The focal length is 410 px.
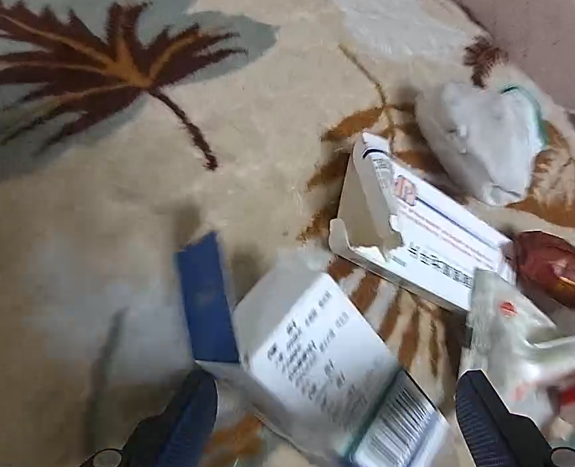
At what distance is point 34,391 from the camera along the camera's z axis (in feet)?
0.31

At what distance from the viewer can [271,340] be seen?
95 millimetres

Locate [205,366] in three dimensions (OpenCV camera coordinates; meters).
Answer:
(-0.025, 0.038, 0.114)

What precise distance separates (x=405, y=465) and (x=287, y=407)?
49mm

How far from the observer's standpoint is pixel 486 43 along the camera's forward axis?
0.30m

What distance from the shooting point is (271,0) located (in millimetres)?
189

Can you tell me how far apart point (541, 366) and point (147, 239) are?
0.578 feet

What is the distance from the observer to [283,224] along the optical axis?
0.496ft

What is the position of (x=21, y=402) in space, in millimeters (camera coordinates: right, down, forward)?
(-79, 46, 92)

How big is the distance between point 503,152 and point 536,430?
13.6 cm

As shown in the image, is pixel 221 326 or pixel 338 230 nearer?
pixel 221 326

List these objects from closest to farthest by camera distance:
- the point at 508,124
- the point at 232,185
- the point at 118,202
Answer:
the point at 118,202 < the point at 232,185 < the point at 508,124

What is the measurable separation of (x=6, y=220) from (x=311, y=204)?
0.11 meters

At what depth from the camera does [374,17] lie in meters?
0.23

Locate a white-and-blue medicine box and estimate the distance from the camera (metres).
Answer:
(333, 379), 0.102 metres

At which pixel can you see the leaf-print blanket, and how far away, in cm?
(9,200), 10.9 cm

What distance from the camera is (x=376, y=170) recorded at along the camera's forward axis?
0.15 m

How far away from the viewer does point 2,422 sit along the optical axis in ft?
0.29

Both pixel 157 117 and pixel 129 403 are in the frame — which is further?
pixel 157 117
